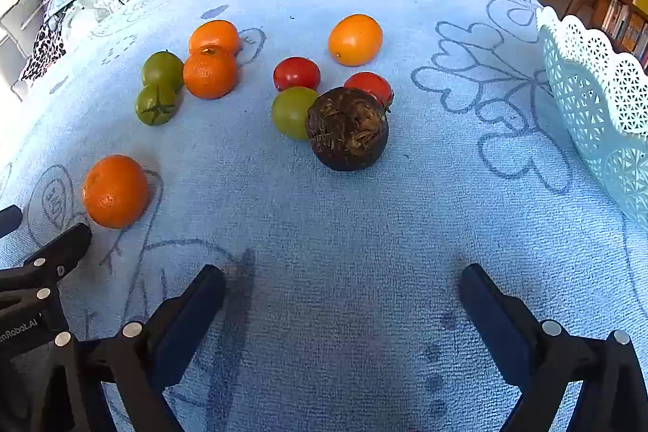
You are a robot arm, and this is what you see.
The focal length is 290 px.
the rough dark fruit at (346, 124) width, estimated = 3.6cm
dist the cloth at (341, 365) to the rough dark fruit at (346, 124) = 9.6cm
the cloth at (341, 365) or the rough dark fruit at (346, 124) in front = The cloth
